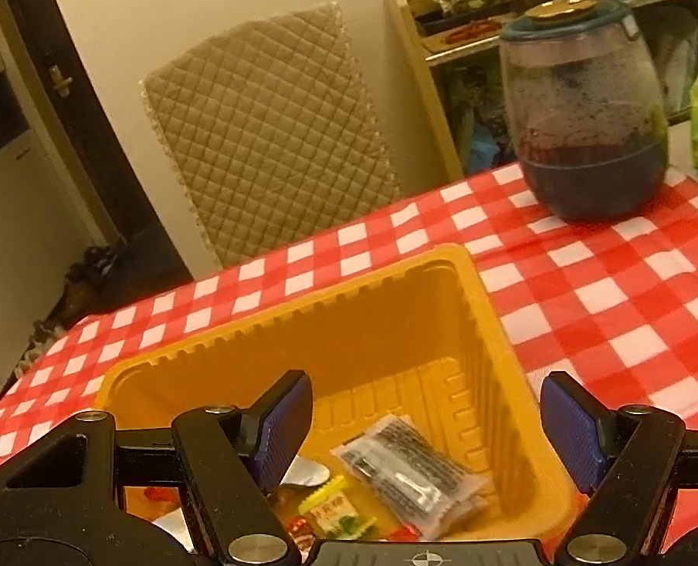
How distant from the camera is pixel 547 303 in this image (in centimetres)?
37.6

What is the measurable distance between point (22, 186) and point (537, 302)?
9.616 feet

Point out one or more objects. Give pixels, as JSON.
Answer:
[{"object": "clear dark packet", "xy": [408, 471]}, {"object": "dark glass jar", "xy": [585, 119]}]

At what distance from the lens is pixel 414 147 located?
4.422 feet

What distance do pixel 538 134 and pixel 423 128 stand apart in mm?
954

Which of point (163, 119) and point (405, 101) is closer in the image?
point (163, 119)

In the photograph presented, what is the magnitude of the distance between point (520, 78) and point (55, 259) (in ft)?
9.530

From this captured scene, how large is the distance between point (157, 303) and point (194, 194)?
0.582m

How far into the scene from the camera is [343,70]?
106.2 cm

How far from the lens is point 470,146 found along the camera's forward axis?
3.522ft

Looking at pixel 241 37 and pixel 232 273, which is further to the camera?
pixel 241 37

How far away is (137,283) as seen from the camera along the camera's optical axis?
2779mm

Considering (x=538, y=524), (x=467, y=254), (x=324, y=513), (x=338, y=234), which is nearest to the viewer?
(x=538, y=524)

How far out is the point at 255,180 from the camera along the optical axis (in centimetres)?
115.2

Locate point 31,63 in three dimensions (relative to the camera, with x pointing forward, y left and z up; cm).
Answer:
(273.1, 183.5, 117.8)

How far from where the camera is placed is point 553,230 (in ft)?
1.454

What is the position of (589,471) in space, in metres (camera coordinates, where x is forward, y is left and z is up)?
(0.091, -0.041, -0.034)

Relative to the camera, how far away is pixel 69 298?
8.826 ft
